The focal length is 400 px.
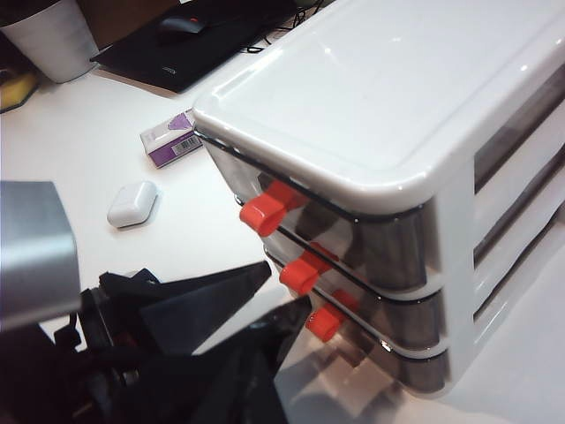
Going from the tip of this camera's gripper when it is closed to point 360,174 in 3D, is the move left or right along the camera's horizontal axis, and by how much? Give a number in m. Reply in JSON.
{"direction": "right", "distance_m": 0.032}

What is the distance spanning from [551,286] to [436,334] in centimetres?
11.5

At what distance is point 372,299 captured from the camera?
173mm

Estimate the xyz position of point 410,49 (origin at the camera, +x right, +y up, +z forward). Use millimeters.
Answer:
(52, 68, 170)

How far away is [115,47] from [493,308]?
86.5 centimetres

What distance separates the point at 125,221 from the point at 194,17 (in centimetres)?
53.5

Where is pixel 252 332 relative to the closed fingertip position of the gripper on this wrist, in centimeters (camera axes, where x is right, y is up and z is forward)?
(-0.6, -1.5, 7.6)

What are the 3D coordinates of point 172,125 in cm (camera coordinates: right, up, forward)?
(-14.0, 10.3, 48.9)

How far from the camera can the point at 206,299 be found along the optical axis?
8.12 inches

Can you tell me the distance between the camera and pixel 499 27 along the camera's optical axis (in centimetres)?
15.9

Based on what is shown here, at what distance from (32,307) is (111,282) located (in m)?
0.094

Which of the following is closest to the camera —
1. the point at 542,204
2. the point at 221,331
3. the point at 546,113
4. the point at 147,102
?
the point at 546,113

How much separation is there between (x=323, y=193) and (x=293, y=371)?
161 millimetres

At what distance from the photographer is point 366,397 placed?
230 mm

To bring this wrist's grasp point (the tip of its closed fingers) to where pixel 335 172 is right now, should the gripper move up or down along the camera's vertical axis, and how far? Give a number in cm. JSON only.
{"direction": "up", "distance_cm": 4.9}

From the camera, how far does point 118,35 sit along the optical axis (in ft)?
3.086

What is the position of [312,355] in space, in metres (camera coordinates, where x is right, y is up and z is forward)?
(0.016, -0.093, 0.258)

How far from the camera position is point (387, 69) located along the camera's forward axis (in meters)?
0.165

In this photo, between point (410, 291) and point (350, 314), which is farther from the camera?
point (350, 314)

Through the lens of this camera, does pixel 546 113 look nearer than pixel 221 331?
Yes

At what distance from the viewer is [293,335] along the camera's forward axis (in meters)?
0.184

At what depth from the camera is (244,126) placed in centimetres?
16.8

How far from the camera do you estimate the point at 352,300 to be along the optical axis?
0.642ft

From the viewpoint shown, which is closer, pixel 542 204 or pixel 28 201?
pixel 28 201

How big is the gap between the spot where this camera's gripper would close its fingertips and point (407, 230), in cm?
6.4

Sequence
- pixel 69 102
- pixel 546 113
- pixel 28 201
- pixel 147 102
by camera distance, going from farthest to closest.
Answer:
1. pixel 69 102
2. pixel 147 102
3. pixel 546 113
4. pixel 28 201

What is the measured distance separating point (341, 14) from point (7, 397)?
234mm
